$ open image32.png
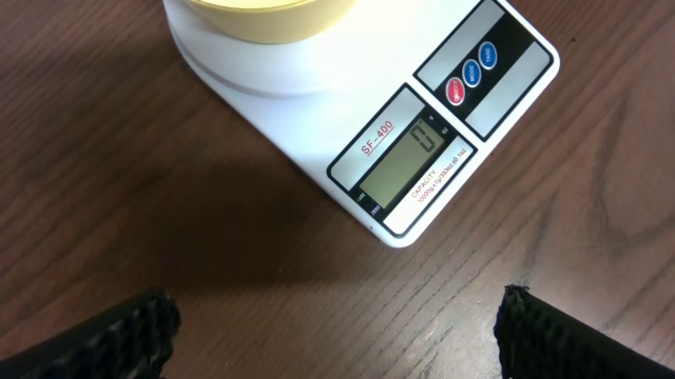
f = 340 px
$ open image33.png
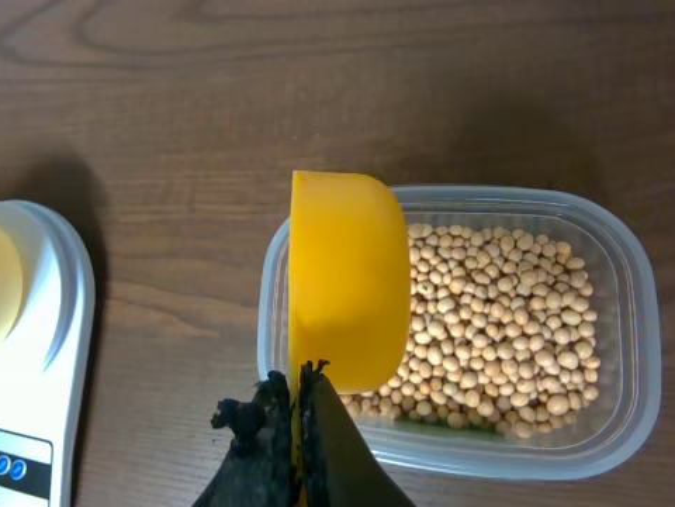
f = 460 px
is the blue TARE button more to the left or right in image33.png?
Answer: left
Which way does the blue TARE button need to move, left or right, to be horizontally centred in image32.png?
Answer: left
